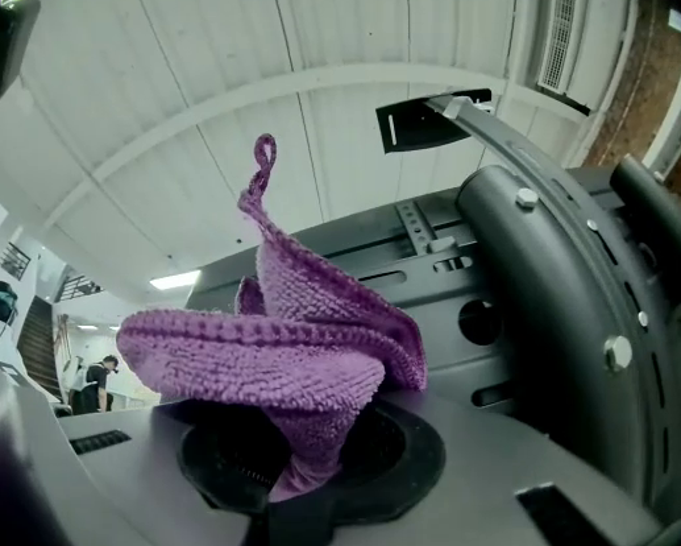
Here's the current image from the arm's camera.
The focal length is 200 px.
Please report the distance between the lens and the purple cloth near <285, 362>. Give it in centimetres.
approx. 5.7 centimeters
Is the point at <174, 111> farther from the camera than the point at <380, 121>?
yes
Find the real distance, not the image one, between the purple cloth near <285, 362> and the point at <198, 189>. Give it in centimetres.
approx. 197.5 centimeters
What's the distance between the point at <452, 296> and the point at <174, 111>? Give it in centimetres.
approx. 177.9 centimeters
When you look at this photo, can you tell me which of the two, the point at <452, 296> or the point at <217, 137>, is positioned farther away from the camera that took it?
the point at <217, 137>
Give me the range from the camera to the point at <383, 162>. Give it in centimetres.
approx. 152.2 centimeters
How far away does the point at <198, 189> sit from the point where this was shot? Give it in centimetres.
approx. 141.7 centimeters
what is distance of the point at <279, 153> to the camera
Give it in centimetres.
approx. 134.6 centimeters
